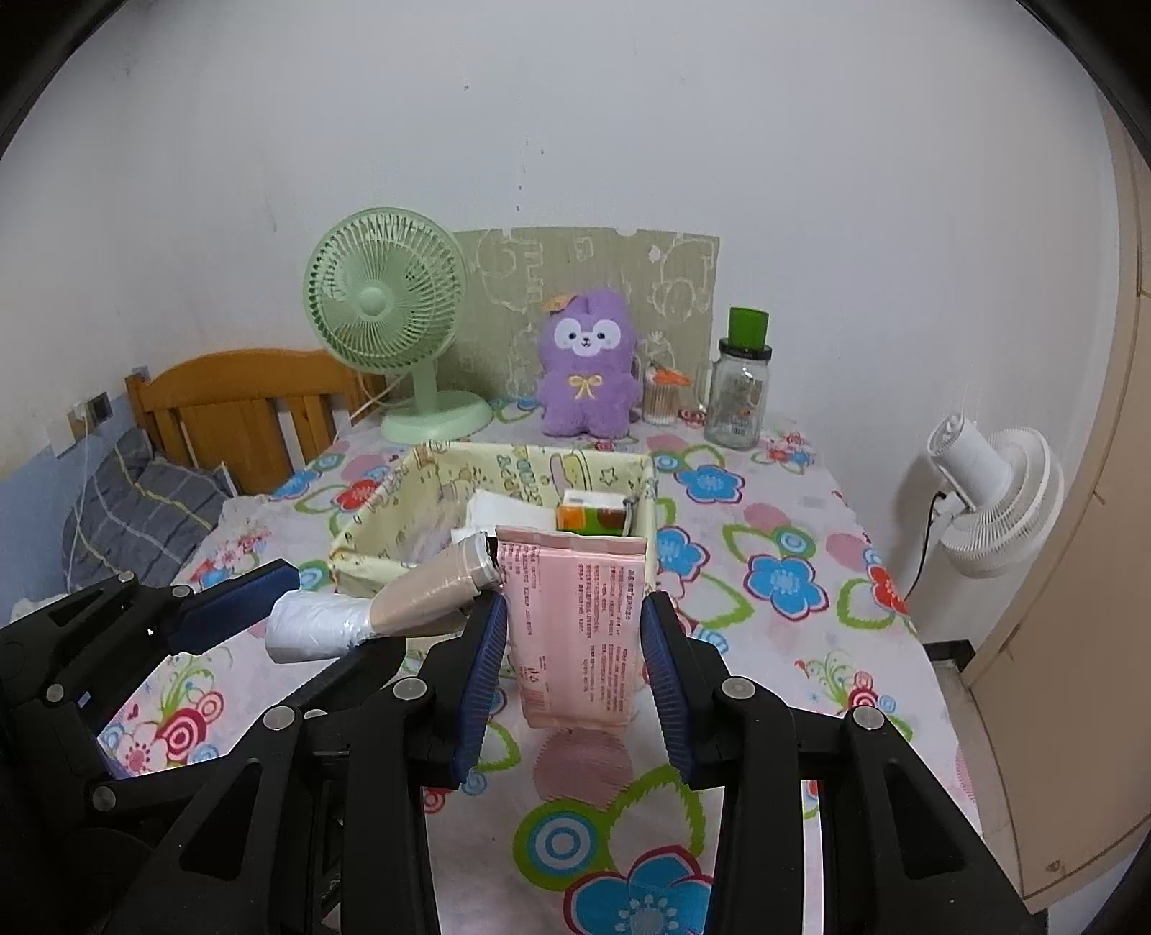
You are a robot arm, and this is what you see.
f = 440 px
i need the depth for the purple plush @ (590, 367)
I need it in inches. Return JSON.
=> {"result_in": 22.4}
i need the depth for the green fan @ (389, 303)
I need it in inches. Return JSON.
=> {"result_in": 17.5}
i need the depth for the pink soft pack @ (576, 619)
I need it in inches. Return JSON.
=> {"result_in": 4.7}
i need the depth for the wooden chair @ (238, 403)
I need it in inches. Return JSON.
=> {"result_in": 30.3}
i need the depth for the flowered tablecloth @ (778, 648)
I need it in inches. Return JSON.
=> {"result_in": 11.6}
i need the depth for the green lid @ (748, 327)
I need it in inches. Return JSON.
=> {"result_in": 19.5}
